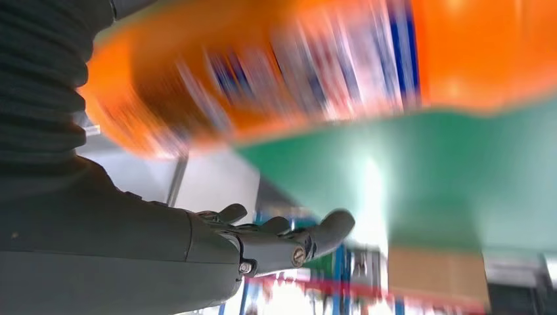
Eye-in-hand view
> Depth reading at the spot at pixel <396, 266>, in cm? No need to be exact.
71
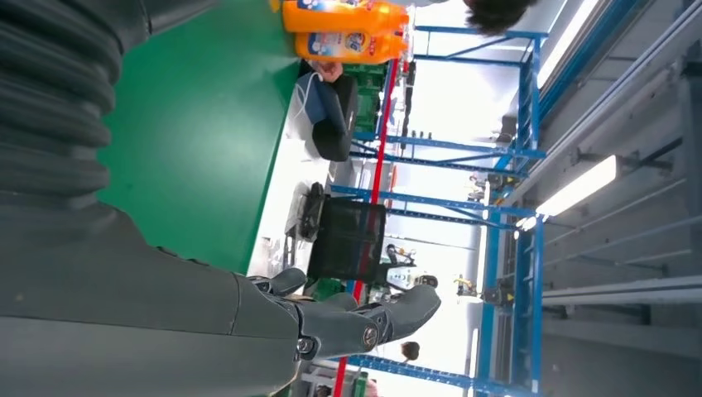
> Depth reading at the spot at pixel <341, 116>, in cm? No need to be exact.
101
